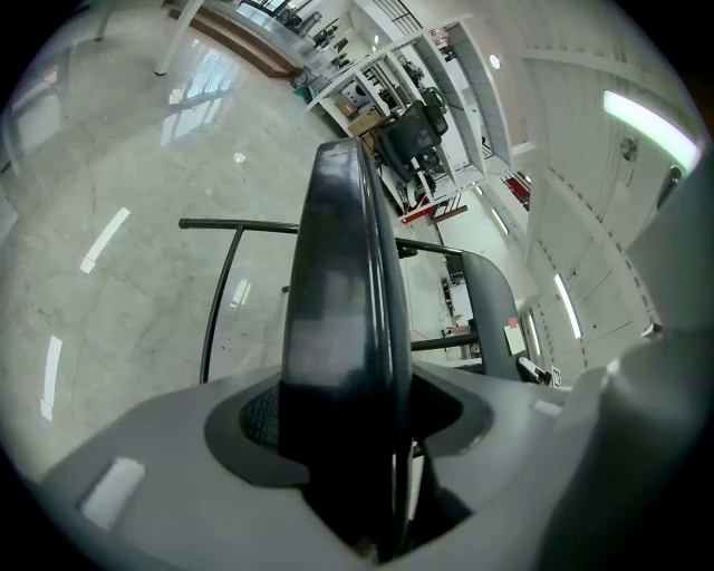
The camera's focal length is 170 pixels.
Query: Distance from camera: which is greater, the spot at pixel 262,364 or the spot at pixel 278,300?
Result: The spot at pixel 278,300
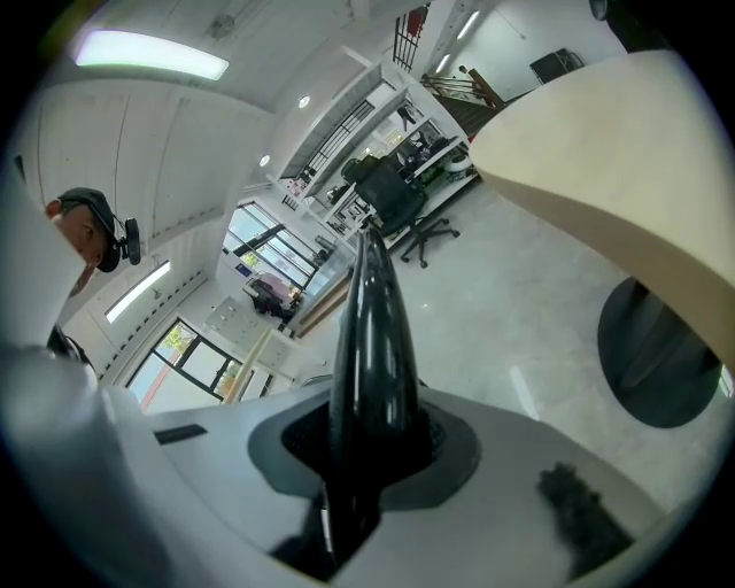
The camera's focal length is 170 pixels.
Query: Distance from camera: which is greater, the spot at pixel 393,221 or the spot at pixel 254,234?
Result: The spot at pixel 254,234
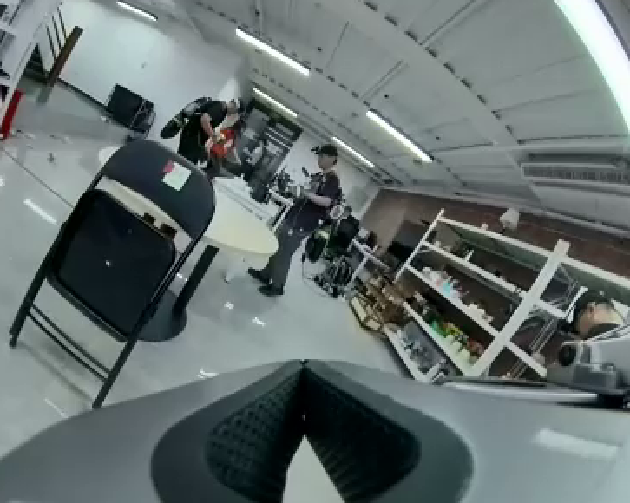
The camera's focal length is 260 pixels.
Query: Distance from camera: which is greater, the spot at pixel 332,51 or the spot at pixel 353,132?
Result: The spot at pixel 353,132
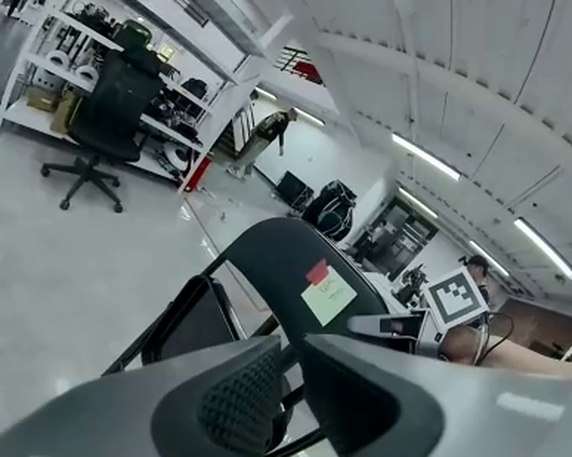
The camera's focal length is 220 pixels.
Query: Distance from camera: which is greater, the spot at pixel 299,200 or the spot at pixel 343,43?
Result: The spot at pixel 299,200
